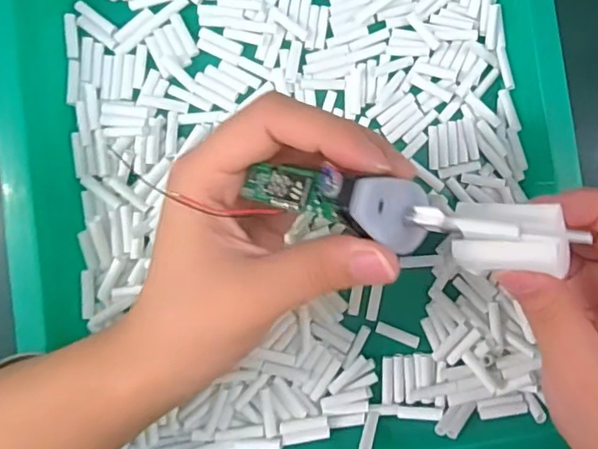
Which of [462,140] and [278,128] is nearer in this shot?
[278,128]

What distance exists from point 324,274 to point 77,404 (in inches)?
4.32

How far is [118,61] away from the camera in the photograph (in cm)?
29.4

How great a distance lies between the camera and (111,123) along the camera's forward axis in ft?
0.961

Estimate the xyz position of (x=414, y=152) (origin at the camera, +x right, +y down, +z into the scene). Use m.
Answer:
(0.060, -0.037, 0.280)

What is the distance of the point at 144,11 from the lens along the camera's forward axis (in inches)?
11.43

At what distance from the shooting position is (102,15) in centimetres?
29.3

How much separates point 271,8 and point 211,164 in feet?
0.434

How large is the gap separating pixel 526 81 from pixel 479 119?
0.098ft

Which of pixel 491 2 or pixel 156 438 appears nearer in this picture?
pixel 491 2

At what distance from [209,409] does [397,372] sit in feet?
0.298

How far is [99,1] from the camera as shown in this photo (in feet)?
0.961

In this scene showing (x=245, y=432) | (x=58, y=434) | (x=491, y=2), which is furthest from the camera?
(x=245, y=432)

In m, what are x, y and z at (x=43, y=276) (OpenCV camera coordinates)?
(-0.110, 0.020, 0.280)

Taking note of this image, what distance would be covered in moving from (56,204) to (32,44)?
0.250 ft

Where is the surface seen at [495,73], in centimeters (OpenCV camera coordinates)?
(10.2, -7.8, 27.0)

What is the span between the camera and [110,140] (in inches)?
11.54

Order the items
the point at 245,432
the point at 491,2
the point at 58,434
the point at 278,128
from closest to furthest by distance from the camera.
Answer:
the point at 278,128 < the point at 58,434 < the point at 491,2 < the point at 245,432

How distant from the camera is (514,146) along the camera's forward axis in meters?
0.269

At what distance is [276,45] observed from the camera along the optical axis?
284mm

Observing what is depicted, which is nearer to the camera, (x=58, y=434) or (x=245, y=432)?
(x=58, y=434)

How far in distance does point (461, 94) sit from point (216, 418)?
19.6 centimetres

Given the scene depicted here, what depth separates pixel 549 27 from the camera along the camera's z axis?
0.246 meters
